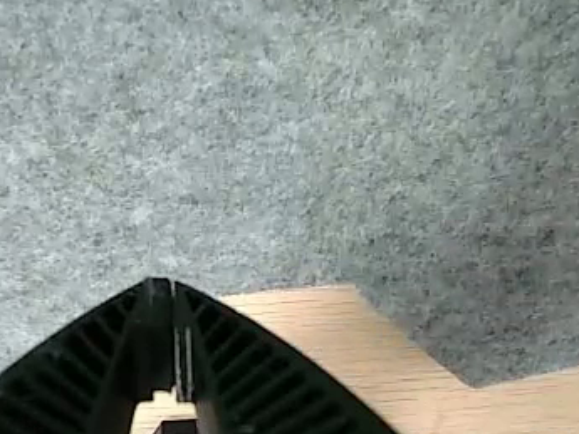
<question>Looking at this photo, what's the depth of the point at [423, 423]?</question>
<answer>Seen from the camera, the point at [423, 423] lies at a depth of 33.4 centimeters.</answer>
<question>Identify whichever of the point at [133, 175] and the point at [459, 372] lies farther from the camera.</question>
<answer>Measured from the camera, the farther of the point at [133, 175] and the point at [459, 372] is the point at [459, 372].</answer>
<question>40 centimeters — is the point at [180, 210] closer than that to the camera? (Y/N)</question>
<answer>Y.</answer>
